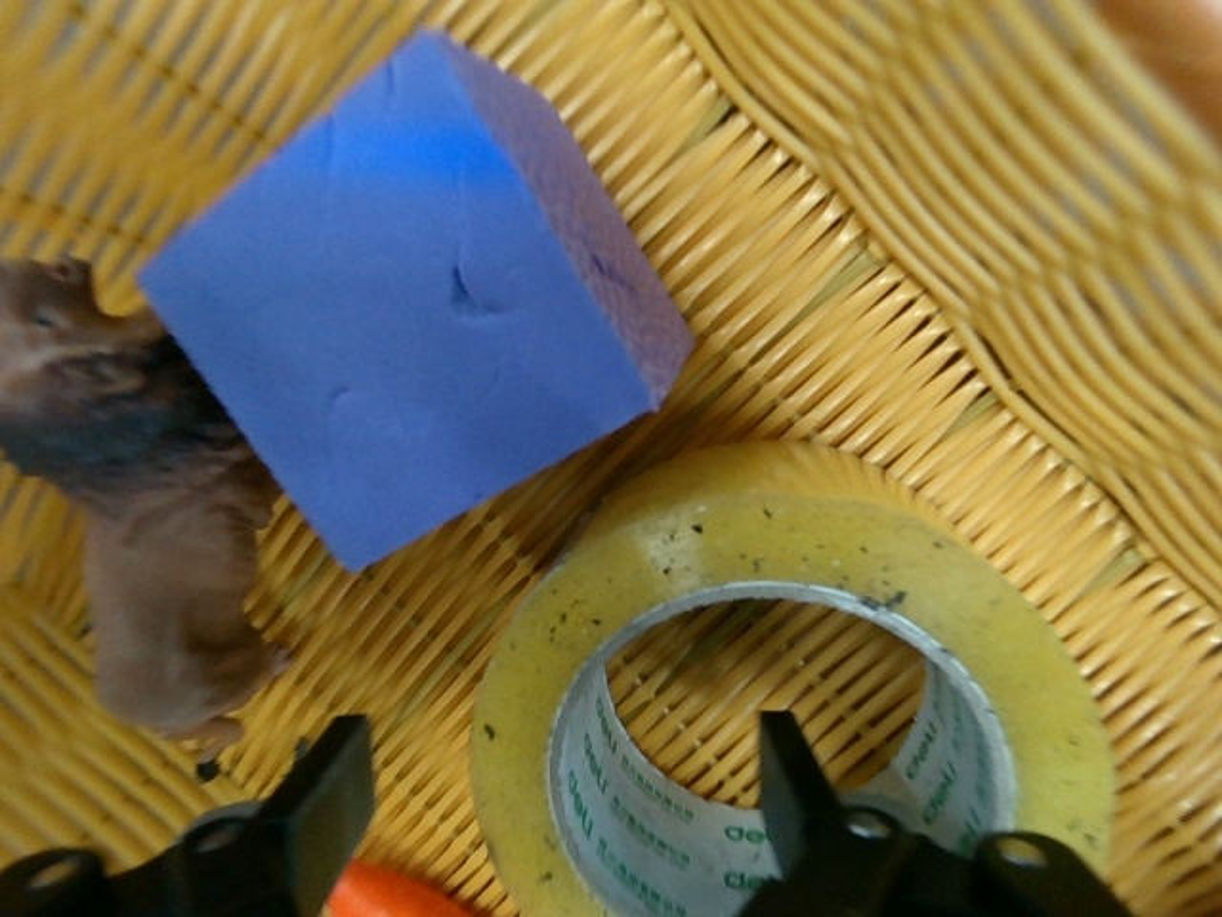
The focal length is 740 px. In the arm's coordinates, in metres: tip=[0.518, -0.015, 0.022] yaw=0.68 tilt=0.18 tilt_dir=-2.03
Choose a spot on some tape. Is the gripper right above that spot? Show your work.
Tape: pixel (592, 831)
Where the gripper would land: (566, 730)
Offset right in the image ≈ 0.009 m
Offset up in the image ≈ -0.013 m
Image right, in the arm's axes = (cos(yaw), sin(yaw)) = (cos(0.68), sin(0.68)) = (0.778, 0.629)
Image up, in the arm's axes = (-sin(yaw), cos(yaw)) = (-0.629, 0.778)
Move = offset right × image right + offset up × image up = 0.009 × (0.778, 0.629) + (-0.013) × (-0.629, 0.778) = (0.015, -0.004) m
Target = tip + move = (0.518, -0.015) + (0.015, -0.004) = (0.533, -0.019) m
Length of the move = √(0.015² + (-0.004)²) = 0.016 m
Lined up (within 0.02 m)? 0.016 < 0.02, so yes
